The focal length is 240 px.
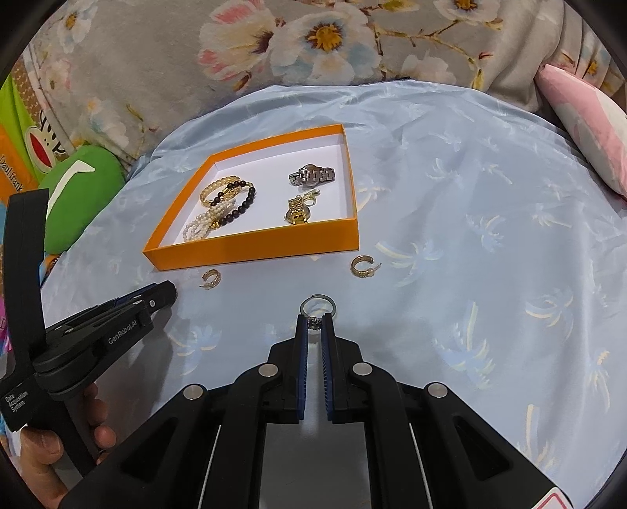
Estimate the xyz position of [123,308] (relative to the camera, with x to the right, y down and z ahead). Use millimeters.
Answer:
(-108, 26, 104)

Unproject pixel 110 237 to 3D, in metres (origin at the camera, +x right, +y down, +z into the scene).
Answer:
(-0.365, -0.047, 0.318)

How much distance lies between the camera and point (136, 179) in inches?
16.52

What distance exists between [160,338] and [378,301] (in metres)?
0.171

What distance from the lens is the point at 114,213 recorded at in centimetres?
37.8

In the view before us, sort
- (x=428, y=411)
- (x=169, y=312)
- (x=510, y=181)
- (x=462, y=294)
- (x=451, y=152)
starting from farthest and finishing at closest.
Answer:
1. (x=451, y=152)
2. (x=510, y=181)
3. (x=169, y=312)
4. (x=462, y=294)
5. (x=428, y=411)

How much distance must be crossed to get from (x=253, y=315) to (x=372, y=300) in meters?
0.081

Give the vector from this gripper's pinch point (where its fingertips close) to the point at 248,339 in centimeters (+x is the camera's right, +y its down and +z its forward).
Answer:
(-4.5, 1.4, 2.1)

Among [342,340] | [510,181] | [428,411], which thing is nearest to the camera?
[428,411]

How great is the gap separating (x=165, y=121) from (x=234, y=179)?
0.369 m

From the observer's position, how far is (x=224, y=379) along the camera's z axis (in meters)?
0.133

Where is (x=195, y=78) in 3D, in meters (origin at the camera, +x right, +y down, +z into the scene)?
(-0.256, -0.398, 0.360)

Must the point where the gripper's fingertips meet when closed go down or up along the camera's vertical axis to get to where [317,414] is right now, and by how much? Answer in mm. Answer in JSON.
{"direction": "down", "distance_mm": 44}

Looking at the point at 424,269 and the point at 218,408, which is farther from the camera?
the point at 424,269

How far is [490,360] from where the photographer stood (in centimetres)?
10.5

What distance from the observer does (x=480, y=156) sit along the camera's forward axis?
9.53 inches

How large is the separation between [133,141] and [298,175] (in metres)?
0.563

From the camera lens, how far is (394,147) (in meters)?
0.264

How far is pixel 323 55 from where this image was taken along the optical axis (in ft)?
1.128

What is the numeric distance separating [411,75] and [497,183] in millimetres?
356

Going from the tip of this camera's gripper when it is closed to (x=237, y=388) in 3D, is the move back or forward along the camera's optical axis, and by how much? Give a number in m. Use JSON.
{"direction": "back", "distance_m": 0.061}

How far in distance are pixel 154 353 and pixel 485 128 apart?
51.7cm

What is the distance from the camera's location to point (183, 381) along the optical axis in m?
0.135

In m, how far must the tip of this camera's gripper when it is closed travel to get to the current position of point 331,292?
0.038

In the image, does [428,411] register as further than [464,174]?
No

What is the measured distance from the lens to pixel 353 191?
185 millimetres

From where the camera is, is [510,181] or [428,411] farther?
[510,181]
